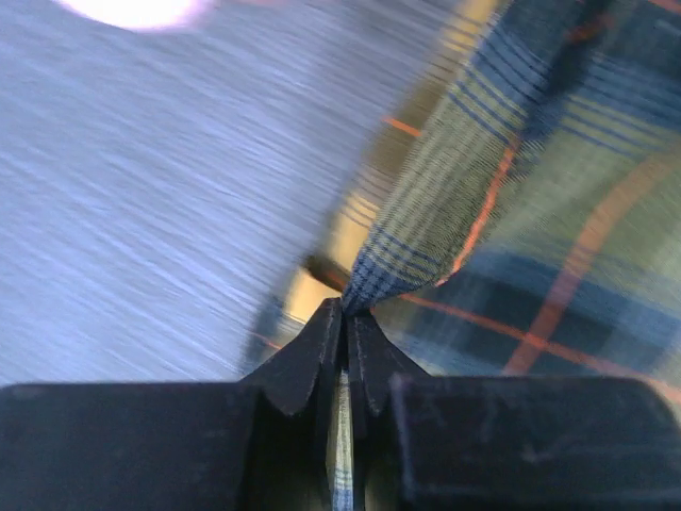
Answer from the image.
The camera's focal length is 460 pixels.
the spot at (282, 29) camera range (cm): 14.7
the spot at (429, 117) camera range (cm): 14.3
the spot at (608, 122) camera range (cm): 12.4
